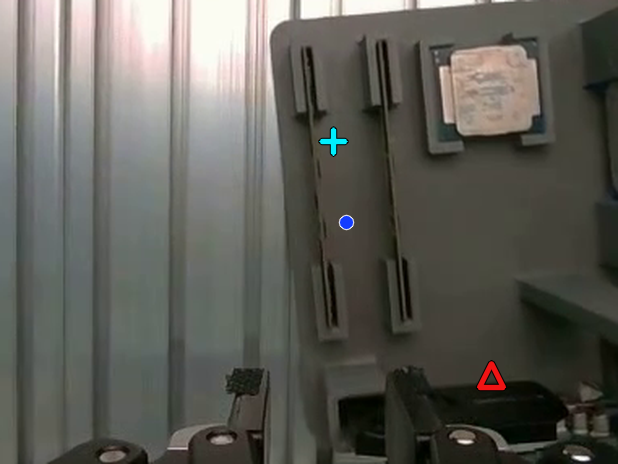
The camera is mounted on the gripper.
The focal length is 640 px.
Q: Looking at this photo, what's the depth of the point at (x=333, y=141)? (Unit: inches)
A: 13
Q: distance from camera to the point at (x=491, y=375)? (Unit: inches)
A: 13
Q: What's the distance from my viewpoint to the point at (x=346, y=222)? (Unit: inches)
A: 13
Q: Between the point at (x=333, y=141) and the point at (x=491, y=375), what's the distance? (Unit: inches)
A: 6
